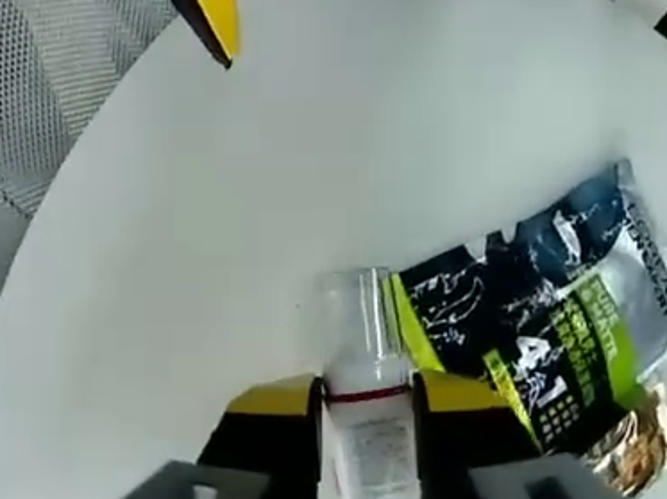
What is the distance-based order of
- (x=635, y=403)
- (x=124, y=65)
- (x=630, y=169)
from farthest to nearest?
(x=124, y=65)
(x=630, y=169)
(x=635, y=403)

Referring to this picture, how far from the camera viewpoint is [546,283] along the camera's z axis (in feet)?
0.483

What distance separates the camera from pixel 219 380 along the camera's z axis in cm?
14.0

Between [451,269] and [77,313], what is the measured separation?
0.557 feet

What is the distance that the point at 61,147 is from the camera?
0.181 m

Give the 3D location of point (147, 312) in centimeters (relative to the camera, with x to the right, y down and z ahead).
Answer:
(-8.0, 2.8, 14.6)

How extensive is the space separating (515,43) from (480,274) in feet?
0.498

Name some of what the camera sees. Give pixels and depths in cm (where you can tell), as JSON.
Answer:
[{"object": "white table", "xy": [249, 194], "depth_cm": 16.0}, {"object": "clear bottle", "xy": [374, 471]}]

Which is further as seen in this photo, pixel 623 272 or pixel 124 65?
pixel 124 65

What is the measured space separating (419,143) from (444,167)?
0.053 ft

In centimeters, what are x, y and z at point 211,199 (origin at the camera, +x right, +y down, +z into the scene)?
(-5.4, -2.1, 15.9)

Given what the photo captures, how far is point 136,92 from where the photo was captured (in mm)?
174

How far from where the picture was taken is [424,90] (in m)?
0.176

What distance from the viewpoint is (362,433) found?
0.104 metres

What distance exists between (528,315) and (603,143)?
0.388 feet

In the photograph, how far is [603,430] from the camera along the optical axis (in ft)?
0.424

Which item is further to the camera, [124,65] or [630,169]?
[124,65]

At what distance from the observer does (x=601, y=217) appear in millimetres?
156
